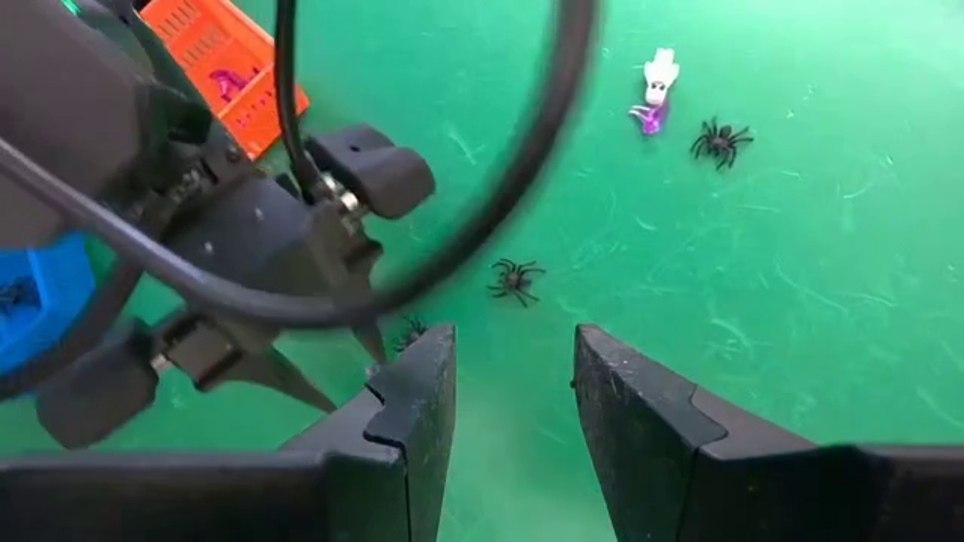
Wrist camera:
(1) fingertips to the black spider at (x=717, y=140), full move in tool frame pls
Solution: 12.8 cm to the right, 2.5 cm up, 19.7 cm forward
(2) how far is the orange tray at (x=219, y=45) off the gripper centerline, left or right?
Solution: 23.5 cm to the left
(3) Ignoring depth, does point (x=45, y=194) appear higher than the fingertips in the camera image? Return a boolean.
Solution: true
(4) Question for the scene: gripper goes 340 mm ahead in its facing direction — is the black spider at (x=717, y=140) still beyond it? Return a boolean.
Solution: false
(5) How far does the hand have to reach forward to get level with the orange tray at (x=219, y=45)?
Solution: 36.2 cm
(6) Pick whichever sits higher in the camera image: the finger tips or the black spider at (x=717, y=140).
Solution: the black spider at (x=717, y=140)
